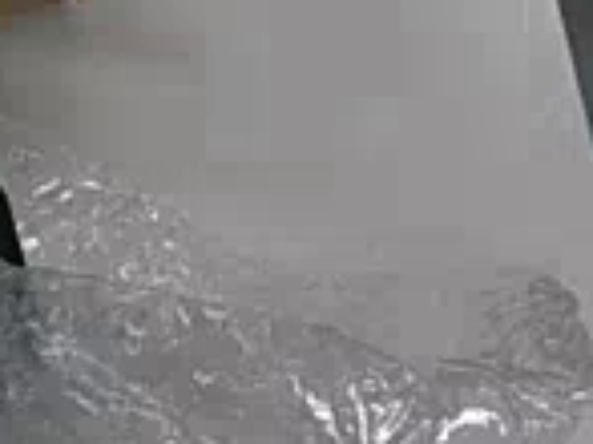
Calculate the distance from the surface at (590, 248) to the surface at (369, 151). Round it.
roughly 13 centimeters
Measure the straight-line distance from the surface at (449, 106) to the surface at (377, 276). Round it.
I'd say 13 centimeters.
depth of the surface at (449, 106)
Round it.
That's 49 centimeters.
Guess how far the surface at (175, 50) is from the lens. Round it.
The surface at (175, 50) sits about 45 centimeters away.
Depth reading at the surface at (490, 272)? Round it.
44 centimeters or so.
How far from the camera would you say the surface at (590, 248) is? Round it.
The surface at (590, 248) sits about 47 centimeters away.
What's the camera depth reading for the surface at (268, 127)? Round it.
It's roughly 44 centimeters from the lens.
